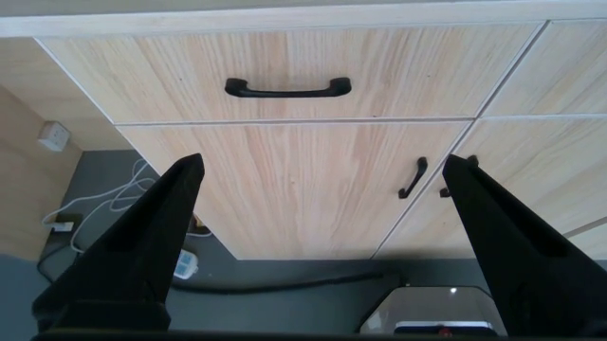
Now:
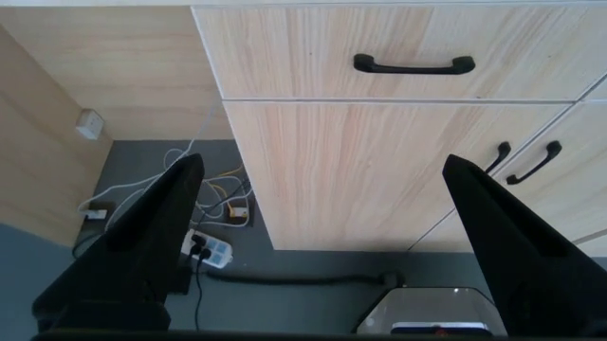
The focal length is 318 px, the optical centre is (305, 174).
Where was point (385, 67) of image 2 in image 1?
[256, 92]
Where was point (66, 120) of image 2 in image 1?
[27, 134]
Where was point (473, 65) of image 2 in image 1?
[349, 87]
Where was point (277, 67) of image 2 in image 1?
[153, 93]
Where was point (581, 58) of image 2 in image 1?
[461, 77]
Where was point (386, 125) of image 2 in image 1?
[291, 144]
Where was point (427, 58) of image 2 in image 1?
[302, 80]
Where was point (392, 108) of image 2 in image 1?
[289, 128]
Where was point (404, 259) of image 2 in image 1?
[370, 266]
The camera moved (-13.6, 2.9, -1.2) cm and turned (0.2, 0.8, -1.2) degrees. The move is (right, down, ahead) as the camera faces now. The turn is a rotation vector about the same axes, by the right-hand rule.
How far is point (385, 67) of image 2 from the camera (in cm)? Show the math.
In image 1: (256, 92)
Lens distortion: small
Without the rotation = (256, 92) rotated by (-0.2, -0.8, 1.2) degrees = (253, 92)
Shift in x = 253 - 385 = -132 px
Pixels from centre = 253 - 305 = -52 px
Depth = (focal length × move right - pixels from centre × move ahead) / shift = (318 × (-13.6) - (-52) × (-1.2)) / (-132) = (-4324.8 - 62.4) / (-132) = -4387.2 / (-132) = 33.2 cm
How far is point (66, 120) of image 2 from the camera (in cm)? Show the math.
In image 1: (27, 134)
Lens distortion: small
Without the rotation = (27, 134) rotated by (-0.2, -0.8, 1.2) degrees = (20, 129)
Shift in x = 20 - 66 = -46 px
Pixels from centre = 20 - 305 = -285 px
Depth = (focal length × move right - pixels from centre × move ahead) / shift = (318 × (-13.6) - (-285) × (-1.2)) / (-46) = (-4324.8 - 342) / (-46) = -4666.8 / (-46) = 101.5 cm
